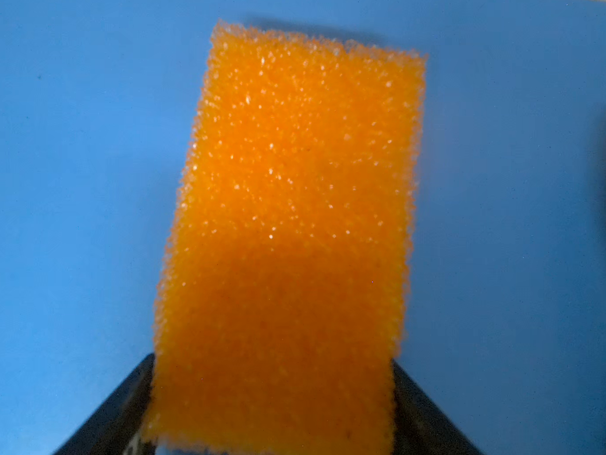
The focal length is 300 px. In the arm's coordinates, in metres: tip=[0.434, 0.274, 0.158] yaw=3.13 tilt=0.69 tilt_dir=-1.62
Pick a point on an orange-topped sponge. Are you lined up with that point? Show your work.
Orange-topped sponge: at (284, 283)
Where the gripper would land if lowered straight down: (275, 367)
Gap right in the picture: about 0.002 m
Gap up in the picture: about 0.025 m
Picture right, in the arm's axes = (cos(yaw), sin(yaw)) = (cos(3.13), sin(3.13)) = (-1.000, 0.012)
Picture up, in the arm's axes = (-sin(yaw), cos(yaw)) = (-0.012, -1.000)
Move = gap right * picture right + gap up * picture up = 0.002 * (-1.000, 0.012) + 0.025 * (-0.012, -1.000) = (-0.002, -0.025) m
Goal = tip + move = (0.434, 0.274) + (-0.002, -0.025) = (0.432, 0.249) m
Distance to move = sqrt((-0.002)^2 + (-0.025)^2) = 0.025 m
Lined up (within 0.02 m)? 0.025 >= 0.02, so no
